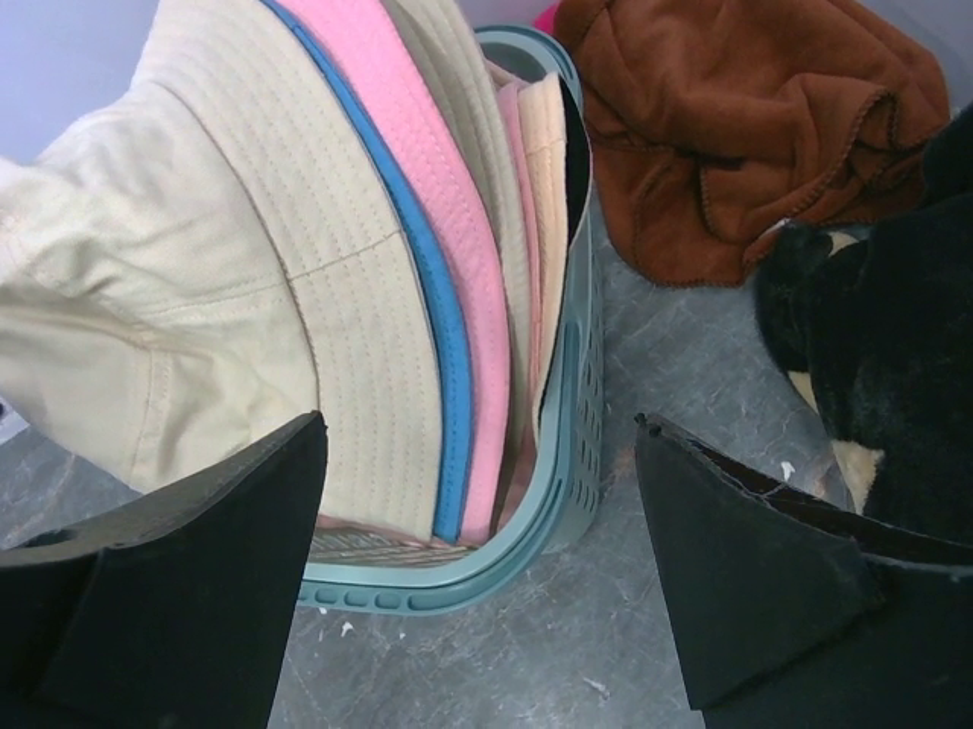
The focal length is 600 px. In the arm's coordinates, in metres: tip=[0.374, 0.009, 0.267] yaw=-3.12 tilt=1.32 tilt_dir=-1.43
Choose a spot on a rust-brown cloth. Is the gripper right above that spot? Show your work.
Rust-brown cloth: at (741, 114)
Spot straight below the gripper: (571, 493)
Gap right in the picture: about 0.094 m
Gap up in the picture: about 0.245 m
Picture right, in the arm's axes = (cos(yaw), sin(yaw)) = (cos(-3.12), sin(-3.12)) = (-1.000, -0.022)
Picture up, in the arm's axes = (-sin(yaw), cos(yaw)) = (0.022, -1.000)
Move = gap right * picture right + gap up * picture up = 0.094 * (-1.000, -0.022) + 0.245 * (0.022, -1.000) = (-0.089, -0.247) m
Goal = tip + move = (0.374, 0.009) + (-0.089, -0.247) = (0.285, -0.238) m
Distance to move = sqrt((-0.089)^2 + (-0.247)^2) = 0.263 m
Lined up (within 0.02 m)? 0.263 >= 0.02, so no
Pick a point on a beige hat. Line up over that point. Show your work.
Beige hat: at (210, 284)
Spot straight below the gripper: (571, 493)
Gap right in the picture: about -0.105 m
Gap up in the picture: about 0.066 m
Picture right, in the arm's axes = (cos(yaw), sin(yaw)) = (cos(-3.12), sin(-3.12)) = (-1.000, -0.022)
Picture up, in the arm's axes = (-sin(yaw), cos(yaw)) = (0.022, -1.000)
Move = gap right * picture right + gap up * picture up = -0.105 * (-1.000, -0.022) + 0.066 * (0.022, -1.000) = (0.106, -0.064) m
Goal = tip + move = (0.374, 0.009) + (0.106, -0.064) = (0.480, -0.055) m
Distance to move = sqrt(0.106^2 + (-0.064)^2) = 0.124 m
Lined up to begin with (within 0.02 m)? 0.124 >= 0.02, so no
